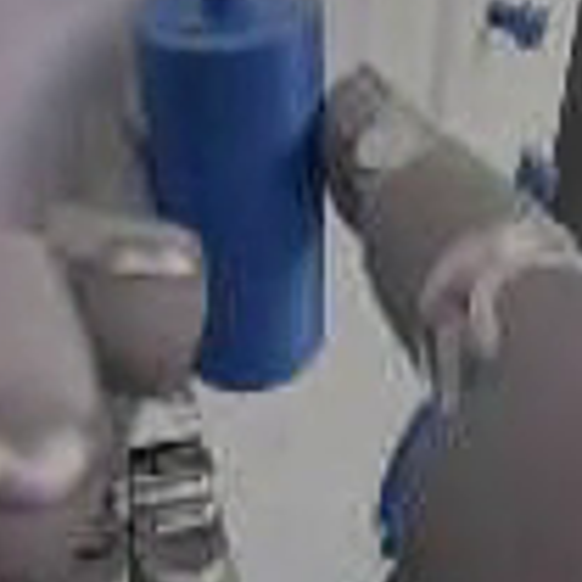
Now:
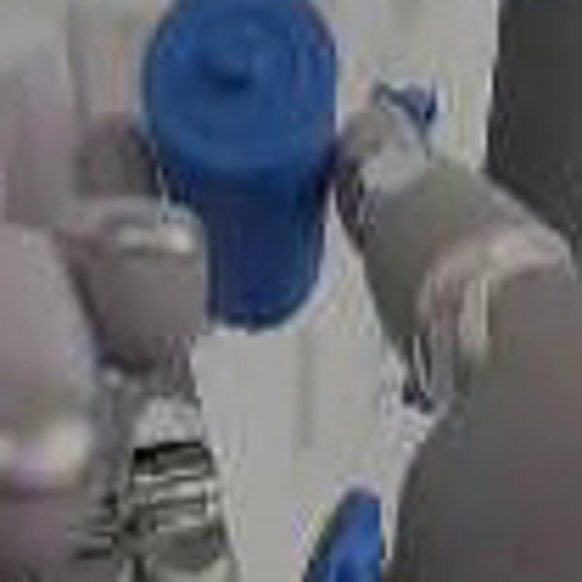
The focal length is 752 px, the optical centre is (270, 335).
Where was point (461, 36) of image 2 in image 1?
out of view
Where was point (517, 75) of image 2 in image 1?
out of view
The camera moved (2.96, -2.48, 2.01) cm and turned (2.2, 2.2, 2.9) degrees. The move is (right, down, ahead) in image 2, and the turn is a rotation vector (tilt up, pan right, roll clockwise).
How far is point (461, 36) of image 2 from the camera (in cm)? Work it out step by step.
Match in image 1: out of view, so can't triangulate
Estimated depth ≈ 29.2 cm
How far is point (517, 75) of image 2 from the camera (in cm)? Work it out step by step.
Match in image 1: out of view, so can't triangulate
Estimated depth ≈ 38.6 cm
